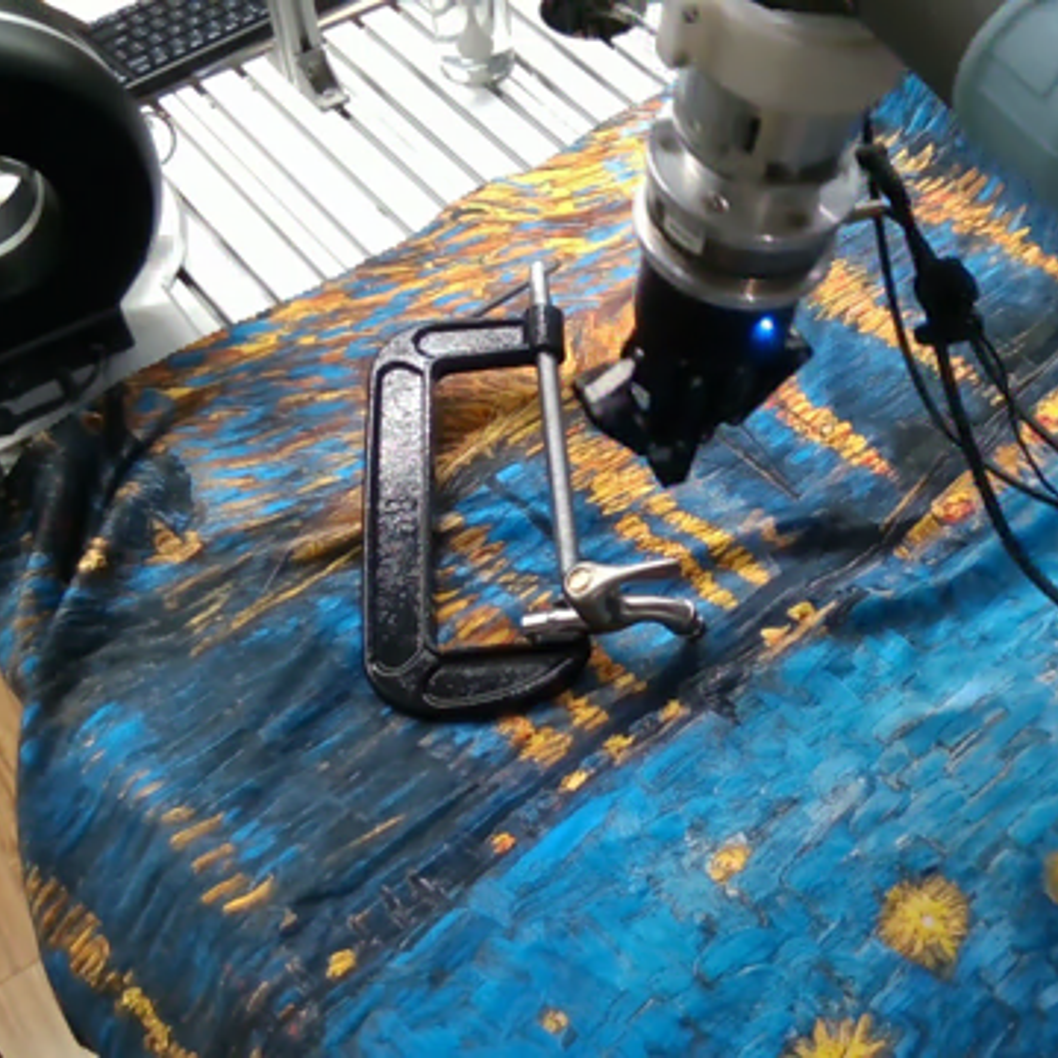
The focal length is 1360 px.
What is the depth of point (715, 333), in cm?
59.0
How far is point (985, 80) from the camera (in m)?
0.398
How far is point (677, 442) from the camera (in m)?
0.685
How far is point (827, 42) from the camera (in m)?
0.473
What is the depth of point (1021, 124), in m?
0.394
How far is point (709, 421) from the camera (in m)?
0.685
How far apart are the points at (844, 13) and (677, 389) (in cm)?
22.0
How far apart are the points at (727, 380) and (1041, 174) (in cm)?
26.8
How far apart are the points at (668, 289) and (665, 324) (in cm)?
1.9
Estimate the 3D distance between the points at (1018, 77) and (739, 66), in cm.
13.3
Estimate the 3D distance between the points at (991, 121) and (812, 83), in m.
0.102
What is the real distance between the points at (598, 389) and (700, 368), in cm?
4.9
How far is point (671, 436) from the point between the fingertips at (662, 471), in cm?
5.3
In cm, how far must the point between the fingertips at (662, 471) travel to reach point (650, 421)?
5.6
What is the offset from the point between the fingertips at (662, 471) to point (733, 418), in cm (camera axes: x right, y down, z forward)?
3.7, -2.5, -3.6
